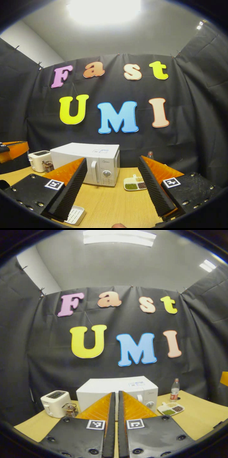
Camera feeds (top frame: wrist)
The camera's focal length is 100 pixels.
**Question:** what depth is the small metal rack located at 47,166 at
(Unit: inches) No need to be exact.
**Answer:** It's 20 in away.

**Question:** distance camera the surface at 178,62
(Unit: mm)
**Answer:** Around 894 mm.

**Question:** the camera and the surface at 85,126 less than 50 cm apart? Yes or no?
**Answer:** no

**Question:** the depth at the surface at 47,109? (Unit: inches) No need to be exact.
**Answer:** 36 in.

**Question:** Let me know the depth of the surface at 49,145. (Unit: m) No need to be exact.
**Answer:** That's 0.84 m.

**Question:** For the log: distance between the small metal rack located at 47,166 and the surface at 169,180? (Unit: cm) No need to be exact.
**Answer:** Estimated: 76 cm.

